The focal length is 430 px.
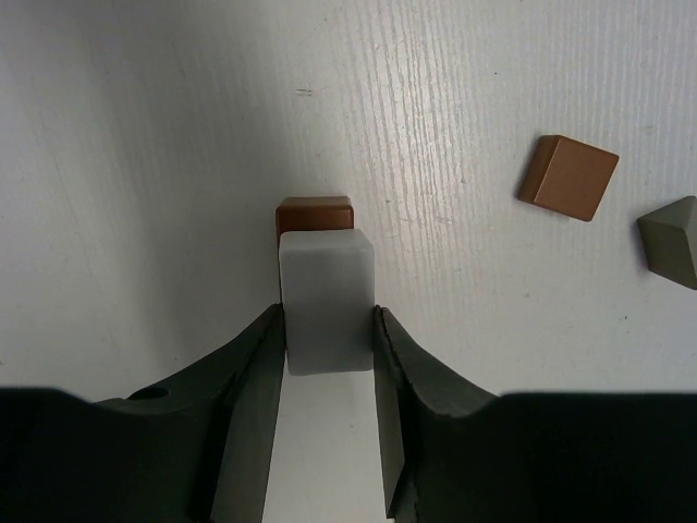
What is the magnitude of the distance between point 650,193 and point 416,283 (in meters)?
0.12

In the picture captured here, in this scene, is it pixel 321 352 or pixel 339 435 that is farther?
pixel 339 435

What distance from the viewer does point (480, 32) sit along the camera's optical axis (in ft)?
0.57

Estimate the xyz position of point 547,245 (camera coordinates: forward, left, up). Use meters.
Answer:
(0.200, -0.093, 0.011)

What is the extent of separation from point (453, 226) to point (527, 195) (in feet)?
0.11

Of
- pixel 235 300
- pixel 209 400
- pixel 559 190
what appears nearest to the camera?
pixel 209 400

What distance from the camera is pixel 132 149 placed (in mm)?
179

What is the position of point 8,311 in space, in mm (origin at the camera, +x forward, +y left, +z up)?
(196, 159, -20)

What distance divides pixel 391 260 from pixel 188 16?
0.13 metres

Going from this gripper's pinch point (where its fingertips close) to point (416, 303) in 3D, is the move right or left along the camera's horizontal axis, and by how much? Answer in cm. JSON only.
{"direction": "right", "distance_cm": 3.9}

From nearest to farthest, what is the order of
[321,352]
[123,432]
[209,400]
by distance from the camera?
[123,432]
[209,400]
[321,352]

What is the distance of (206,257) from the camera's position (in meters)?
0.19

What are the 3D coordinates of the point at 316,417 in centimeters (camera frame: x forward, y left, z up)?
(22.0, 1.7, -7.7)

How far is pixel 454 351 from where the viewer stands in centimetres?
21.3

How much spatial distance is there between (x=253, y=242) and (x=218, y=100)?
61 millimetres

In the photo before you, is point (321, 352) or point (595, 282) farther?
point (595, 282)

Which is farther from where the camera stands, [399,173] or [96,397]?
[96,397]

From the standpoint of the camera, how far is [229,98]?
0.576 feet

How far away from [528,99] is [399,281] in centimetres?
9.7

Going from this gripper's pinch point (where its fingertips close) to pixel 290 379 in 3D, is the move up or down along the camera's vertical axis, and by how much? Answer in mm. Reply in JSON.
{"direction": "down", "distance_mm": 39}

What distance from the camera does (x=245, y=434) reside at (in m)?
0.08

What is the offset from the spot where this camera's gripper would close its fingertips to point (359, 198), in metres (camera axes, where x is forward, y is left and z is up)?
(0.040, -0.011, 0.047)

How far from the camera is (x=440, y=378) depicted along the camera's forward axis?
8.5cm

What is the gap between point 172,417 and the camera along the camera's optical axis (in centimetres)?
5.1

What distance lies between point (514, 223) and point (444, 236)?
0.03 meters

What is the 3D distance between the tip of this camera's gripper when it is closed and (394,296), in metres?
0.06

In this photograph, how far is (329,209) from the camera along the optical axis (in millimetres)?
161
